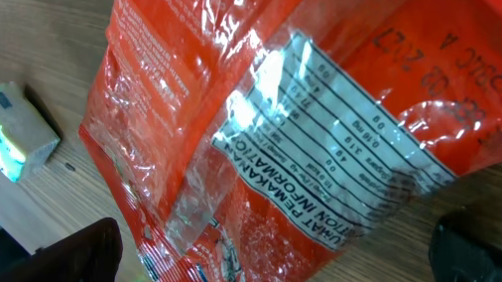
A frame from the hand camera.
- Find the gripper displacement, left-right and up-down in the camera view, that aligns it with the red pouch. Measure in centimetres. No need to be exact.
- 1 cm right and 5 cm up
